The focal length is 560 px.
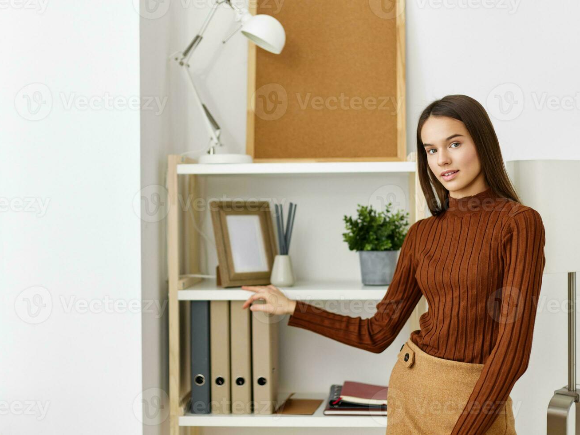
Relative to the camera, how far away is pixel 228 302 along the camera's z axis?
5.22ft

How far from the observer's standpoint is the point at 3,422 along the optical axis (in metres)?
1.49

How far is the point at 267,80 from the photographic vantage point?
1.78 meters

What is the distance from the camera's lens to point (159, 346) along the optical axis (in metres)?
1.60

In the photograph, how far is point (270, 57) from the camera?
5.87ft

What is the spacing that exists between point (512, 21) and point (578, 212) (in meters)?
0.74

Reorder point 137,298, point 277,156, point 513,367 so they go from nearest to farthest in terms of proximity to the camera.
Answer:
point 513,367
point 137,298
point 277,156

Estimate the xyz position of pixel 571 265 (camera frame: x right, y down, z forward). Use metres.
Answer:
(0.70, 0.12, 1.37)

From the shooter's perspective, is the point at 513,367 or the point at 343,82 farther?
the point at 343,82

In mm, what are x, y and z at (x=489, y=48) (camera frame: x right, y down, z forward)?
(647, -547, 1787)

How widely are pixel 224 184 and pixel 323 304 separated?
0.51 m

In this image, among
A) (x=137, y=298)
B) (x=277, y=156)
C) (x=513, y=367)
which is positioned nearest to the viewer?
(x=513, y=367)

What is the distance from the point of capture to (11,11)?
1486mm

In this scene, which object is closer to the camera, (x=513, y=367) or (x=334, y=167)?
(x=513, y=367)

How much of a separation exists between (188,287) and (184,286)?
0.15ft

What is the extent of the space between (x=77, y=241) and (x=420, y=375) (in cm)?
93

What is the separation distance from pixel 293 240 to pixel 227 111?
48 cm

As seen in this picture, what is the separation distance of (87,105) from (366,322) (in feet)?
3.05

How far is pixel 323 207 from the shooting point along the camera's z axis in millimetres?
1838

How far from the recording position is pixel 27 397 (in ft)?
4.87

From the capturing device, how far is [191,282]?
1.68 meters

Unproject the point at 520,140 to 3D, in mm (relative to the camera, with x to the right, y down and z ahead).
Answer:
(748, -251, 1787)

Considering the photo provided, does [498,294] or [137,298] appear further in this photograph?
[137,298]
